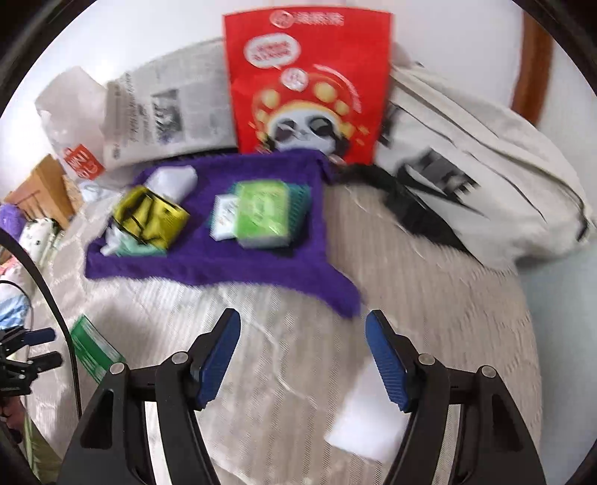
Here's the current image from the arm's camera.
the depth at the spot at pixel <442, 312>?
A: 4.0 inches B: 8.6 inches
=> B
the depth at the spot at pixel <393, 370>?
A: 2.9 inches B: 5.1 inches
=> A
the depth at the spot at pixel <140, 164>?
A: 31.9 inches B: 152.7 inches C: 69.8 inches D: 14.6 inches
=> D
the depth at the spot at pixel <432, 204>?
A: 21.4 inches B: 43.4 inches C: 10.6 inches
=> C
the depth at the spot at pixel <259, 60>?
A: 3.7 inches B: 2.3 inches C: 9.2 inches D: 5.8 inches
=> C
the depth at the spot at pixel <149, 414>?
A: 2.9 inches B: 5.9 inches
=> B
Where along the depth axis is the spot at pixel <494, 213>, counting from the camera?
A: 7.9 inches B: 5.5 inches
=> A
